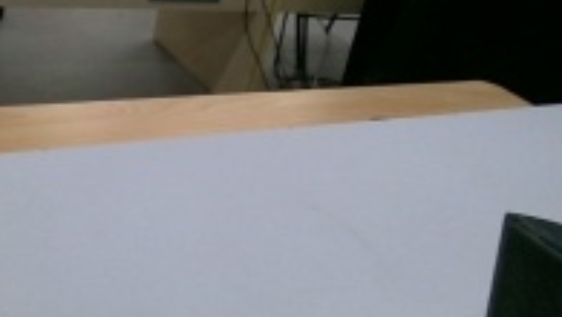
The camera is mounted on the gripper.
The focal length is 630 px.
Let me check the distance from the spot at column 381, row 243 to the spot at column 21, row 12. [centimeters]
195.0 cm
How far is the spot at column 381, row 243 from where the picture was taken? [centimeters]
40.1 cm
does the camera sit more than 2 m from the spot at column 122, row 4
nope
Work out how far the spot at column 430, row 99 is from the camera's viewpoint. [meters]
0.691 m
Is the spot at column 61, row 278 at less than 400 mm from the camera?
yep
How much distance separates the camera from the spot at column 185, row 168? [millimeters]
408 mm
